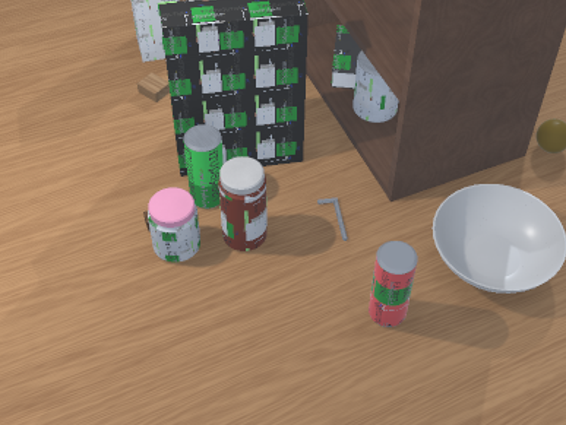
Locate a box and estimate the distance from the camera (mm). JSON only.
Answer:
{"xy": [239, 72], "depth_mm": 1232}

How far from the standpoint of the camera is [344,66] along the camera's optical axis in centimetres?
147.4

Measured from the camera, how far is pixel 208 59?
3.950 ft

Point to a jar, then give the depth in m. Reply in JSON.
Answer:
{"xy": [243, 203], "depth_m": 1.198}

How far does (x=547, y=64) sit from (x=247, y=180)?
470mm

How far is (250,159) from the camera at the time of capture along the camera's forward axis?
1.21 m

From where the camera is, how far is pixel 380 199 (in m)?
1.35

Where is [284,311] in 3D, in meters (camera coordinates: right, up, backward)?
(0.002, -0.137, -1.224)

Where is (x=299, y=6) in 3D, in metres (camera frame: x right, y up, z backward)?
(0.022, 0.279, -1.181)

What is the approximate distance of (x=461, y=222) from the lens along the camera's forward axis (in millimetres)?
1304

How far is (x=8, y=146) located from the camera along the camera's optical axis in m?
1.42

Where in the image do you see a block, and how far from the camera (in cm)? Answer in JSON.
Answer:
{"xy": [154, 86], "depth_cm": 147.5}

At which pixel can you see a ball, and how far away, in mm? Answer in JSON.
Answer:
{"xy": [553, 136], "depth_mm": 1376}

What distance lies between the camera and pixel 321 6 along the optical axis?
1.56m

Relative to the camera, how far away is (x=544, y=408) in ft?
3.71

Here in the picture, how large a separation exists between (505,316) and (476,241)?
0.13 meters
